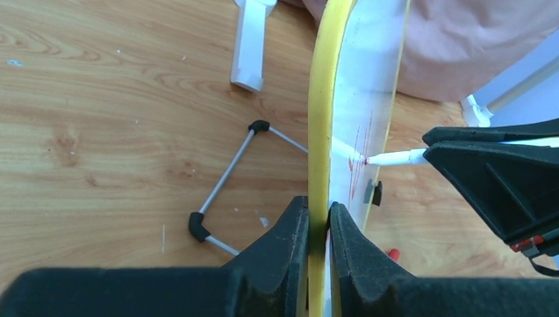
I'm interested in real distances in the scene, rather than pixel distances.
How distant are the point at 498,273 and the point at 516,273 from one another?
0.06 meters

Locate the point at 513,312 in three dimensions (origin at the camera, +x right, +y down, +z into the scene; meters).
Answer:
(0.020, 0.013, 0.031)

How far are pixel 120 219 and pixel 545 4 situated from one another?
1.781ft

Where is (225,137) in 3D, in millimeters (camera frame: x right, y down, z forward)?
(-52, -21, 384)

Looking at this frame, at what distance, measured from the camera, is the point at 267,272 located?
79 mm

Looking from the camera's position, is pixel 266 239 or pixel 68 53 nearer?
pixel 266 239

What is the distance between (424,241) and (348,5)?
1.432 feet

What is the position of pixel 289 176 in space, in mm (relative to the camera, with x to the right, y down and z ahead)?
(11, 19, 403)

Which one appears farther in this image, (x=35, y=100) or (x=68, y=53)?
(x=68, y=53)

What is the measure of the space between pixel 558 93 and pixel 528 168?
712mm

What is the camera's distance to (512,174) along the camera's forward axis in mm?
211

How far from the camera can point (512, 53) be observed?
515 millimetres

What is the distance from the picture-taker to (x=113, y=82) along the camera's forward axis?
34.9cm

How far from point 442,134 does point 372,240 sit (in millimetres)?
219

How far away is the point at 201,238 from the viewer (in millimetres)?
308

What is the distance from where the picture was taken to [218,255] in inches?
12.38

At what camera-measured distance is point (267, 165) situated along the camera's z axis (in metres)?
0.39

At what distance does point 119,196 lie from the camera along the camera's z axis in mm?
298

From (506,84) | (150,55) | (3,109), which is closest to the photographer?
(3,109)

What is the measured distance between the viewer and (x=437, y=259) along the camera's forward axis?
18.41 inches

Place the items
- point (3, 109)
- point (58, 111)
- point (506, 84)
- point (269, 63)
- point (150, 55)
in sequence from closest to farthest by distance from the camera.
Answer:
1. point (3, 109)
2. point (58, 111)
3. point (150, 55)
4. point (269, 63)
5. point (506, 84)

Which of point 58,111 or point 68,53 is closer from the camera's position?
point 58,111
